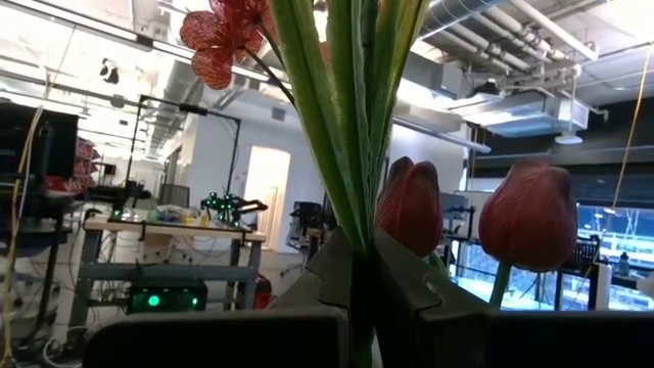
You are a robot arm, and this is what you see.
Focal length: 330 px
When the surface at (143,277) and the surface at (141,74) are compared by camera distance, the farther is the surface at (141,74).
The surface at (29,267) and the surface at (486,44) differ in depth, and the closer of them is the surface at (29,267).
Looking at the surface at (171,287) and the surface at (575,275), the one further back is the surface at (575,275).
